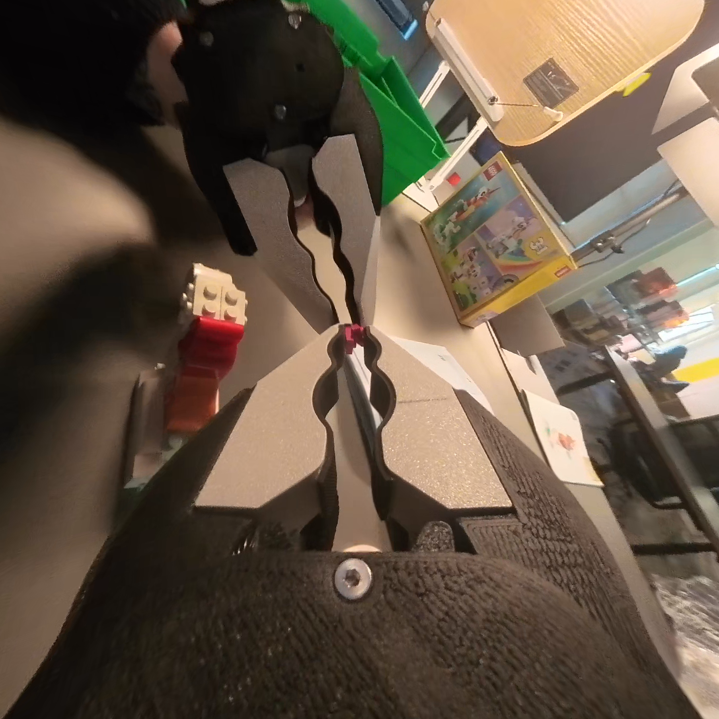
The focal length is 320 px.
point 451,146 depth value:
2.582 m
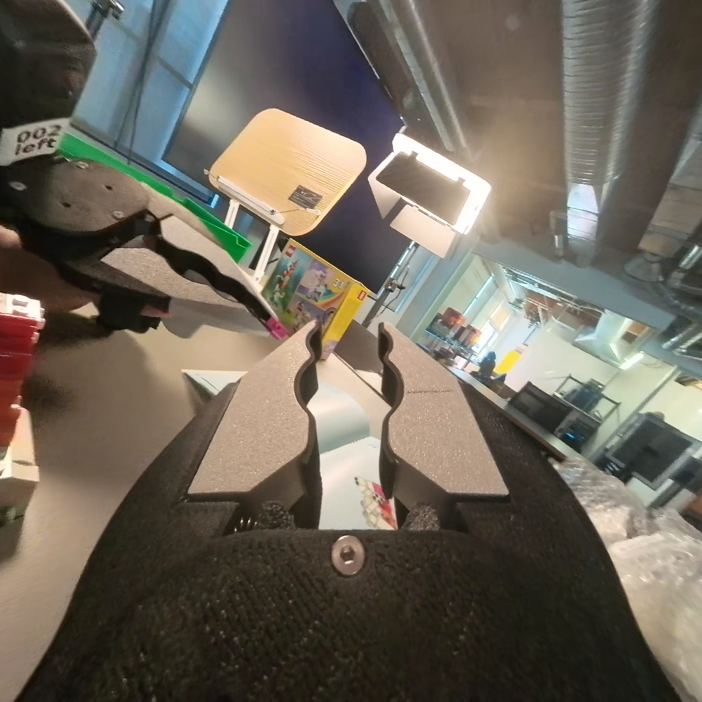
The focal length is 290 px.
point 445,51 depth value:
2.492 m
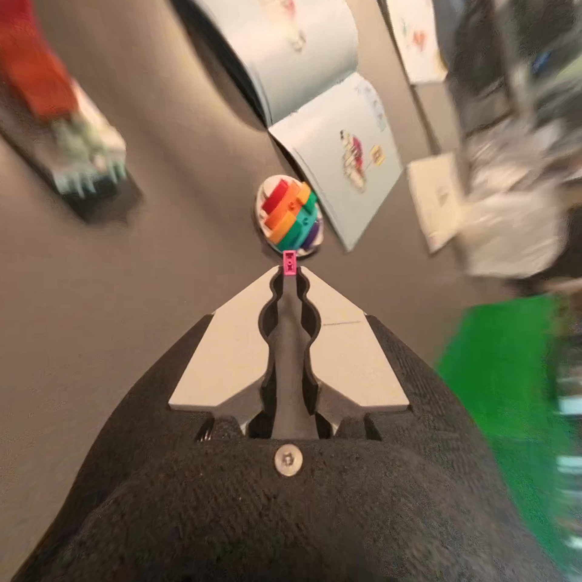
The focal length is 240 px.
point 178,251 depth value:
0.140 m
